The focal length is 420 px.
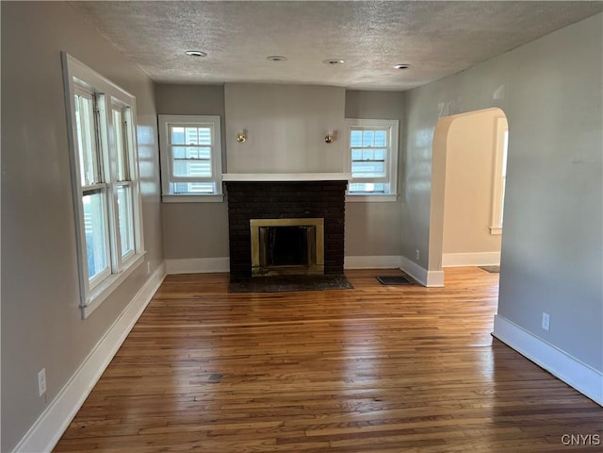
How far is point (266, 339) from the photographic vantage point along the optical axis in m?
3.49

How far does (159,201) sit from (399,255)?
130 inches

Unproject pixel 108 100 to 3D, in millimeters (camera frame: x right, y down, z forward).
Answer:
(-1419, -926, 3074)

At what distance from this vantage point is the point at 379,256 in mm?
5836

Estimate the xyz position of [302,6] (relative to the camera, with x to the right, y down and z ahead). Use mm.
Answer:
(8, -1244, 2359)

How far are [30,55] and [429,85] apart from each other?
13.3 feet

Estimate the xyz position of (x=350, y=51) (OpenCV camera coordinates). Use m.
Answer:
(0.39, -1.41, 3.37)

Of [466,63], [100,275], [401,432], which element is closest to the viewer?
[401,432]

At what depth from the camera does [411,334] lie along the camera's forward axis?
3596mm

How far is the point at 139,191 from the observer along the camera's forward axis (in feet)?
13.4

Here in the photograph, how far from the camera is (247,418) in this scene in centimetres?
239

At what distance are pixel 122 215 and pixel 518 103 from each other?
3454 mm

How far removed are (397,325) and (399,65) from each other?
7.85 feet

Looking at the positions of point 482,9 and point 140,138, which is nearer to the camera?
point 482,9

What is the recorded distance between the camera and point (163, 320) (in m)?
3.91

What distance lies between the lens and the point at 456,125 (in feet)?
18.5

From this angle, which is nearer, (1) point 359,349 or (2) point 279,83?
(1) point 359,349

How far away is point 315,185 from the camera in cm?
525

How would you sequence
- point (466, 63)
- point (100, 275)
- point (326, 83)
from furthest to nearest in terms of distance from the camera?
point (326, 83)
point (466, 63)
point (100, 275)

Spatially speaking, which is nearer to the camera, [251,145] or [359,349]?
[359,349]

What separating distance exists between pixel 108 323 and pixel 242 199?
2424 mm

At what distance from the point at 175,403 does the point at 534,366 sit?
2.51m

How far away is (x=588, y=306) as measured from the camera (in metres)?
2.61
